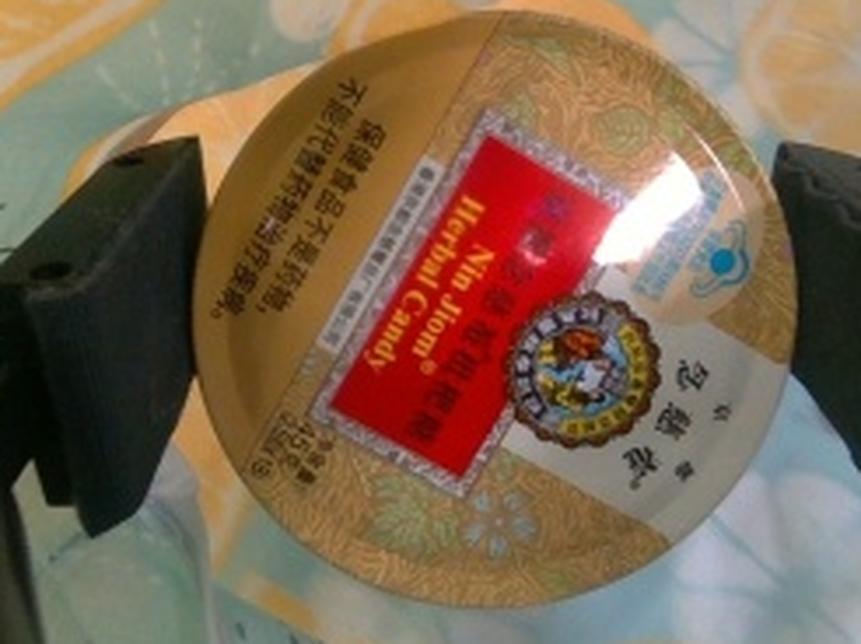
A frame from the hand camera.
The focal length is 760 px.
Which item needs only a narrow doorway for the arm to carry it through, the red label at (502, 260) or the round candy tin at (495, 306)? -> the red label
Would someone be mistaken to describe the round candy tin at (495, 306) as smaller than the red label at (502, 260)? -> yes
